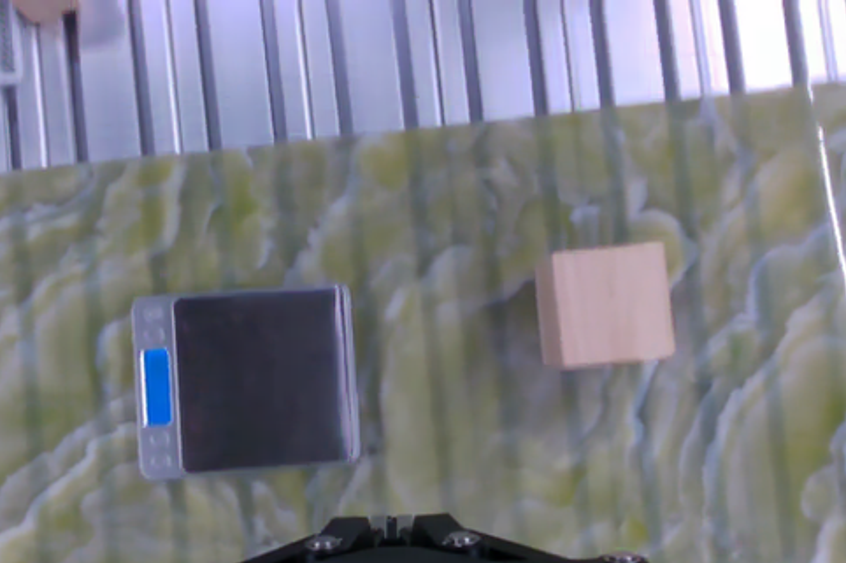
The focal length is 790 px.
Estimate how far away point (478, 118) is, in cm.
47.6
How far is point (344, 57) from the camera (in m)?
0.48
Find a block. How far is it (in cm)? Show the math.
Pixel: (604, 300)
Edge pixels: (598, 249), (610, 364)
Span in pixels = √((610 - 598)² + (364 - 249)²) = 116 px
Physical span ≈ 6.1 cm
Distance = focal length × physical span / span in pixels = 790 × 6.1 / 116 = 41.5 cm
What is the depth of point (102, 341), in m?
0.46
